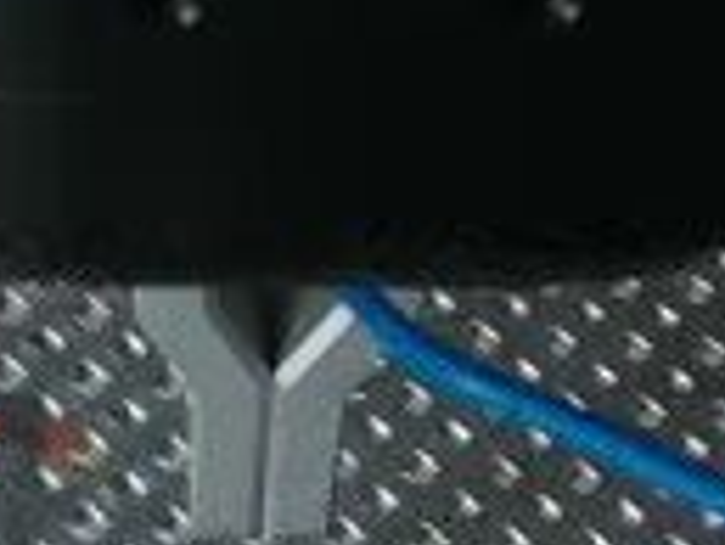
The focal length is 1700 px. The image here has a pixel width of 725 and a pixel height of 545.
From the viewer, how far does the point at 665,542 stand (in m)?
0.417

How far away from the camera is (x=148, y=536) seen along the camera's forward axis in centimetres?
38.2

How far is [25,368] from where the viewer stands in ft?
1.320

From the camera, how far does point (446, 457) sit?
1.361 feet

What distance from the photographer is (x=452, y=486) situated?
0.410m

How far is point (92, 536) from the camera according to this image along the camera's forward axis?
379 mm

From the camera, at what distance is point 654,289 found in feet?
1.520
